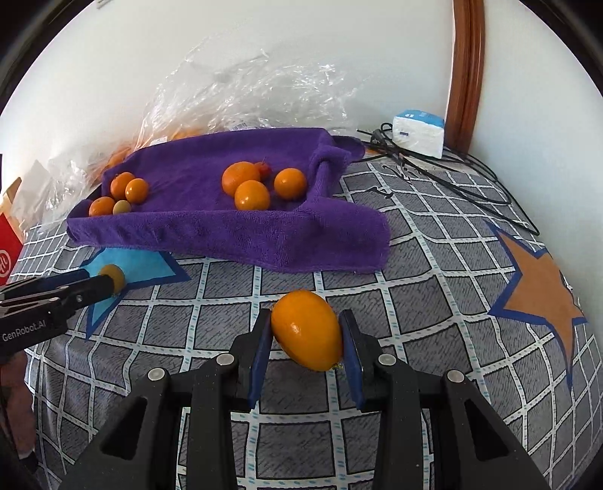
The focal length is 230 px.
Operator: Towing the small red fruit near <262, 167> and the oval orange fruit near <306, 329> away from the lens together, is the oval orange fruit near <306, 329> the trailing one?
Robot: yes
Operator: If the small red fruit near <262, 167> is ranked as more distant from the camera than the oval orange fruit near <306, 329>, is that ranking wrong or correct?
Robot: correct
Operator: If the photo were rotated a quarter turn clockwise, would the purple towel near <187, 215> end up nearer the bottom or top?
Robot: top
